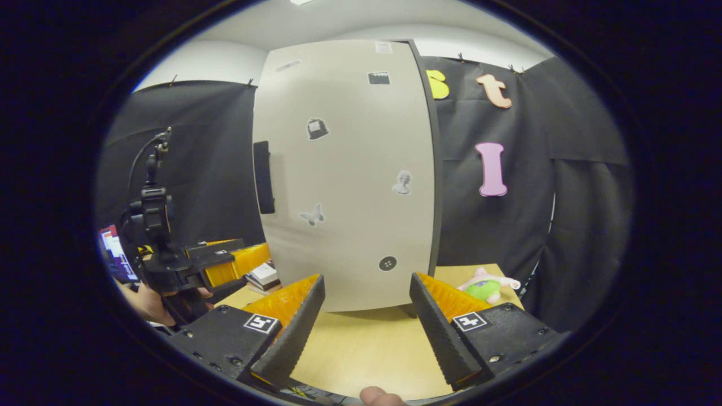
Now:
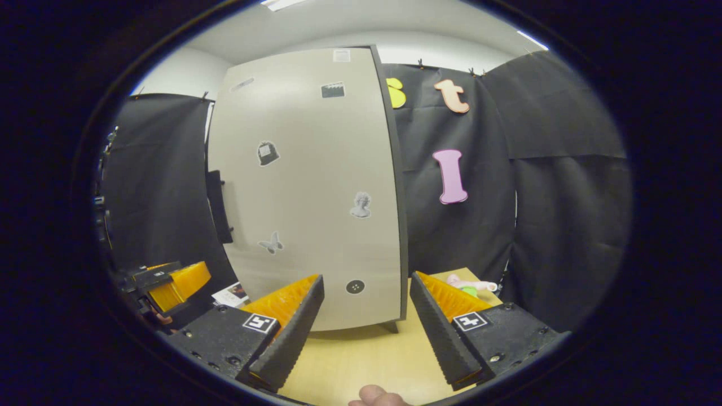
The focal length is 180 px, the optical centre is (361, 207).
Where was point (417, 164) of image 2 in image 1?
[459, 154]
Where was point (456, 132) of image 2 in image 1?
[499, 126]
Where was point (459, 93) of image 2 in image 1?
[501, 89]
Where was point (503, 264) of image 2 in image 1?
[532, 265]
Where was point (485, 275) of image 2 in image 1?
[515, 272]
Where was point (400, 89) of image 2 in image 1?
[443, 81]
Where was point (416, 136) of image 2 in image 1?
[459, 127]
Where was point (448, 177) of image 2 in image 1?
[489, 170]
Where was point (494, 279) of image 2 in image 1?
[521, 277]
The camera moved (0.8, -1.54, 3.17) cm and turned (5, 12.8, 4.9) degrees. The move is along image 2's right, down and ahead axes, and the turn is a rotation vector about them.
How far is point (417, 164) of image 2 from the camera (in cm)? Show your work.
Same point in image 1: (459, 154)
Lens distortion: too large to triangulate
Estimated depth ≈ 80.5 cm
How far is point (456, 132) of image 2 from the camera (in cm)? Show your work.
Same point in image 1: (499, 126)
Lens distortion: too large to triangulate
Estimated depth ≈ 75.7 cm
